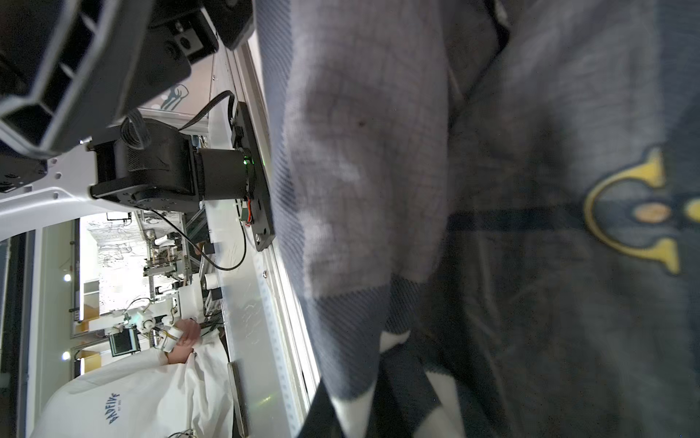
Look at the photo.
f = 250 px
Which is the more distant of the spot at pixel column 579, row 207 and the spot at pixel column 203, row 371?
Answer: the spot at pixel column 203, row 371
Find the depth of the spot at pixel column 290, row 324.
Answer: around 11.4 inches
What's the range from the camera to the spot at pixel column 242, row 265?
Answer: around 17.6 inches
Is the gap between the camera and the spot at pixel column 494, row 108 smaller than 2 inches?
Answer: no
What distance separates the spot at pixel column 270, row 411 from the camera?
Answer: around 15.1 inches
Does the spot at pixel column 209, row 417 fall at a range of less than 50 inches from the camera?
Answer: yes
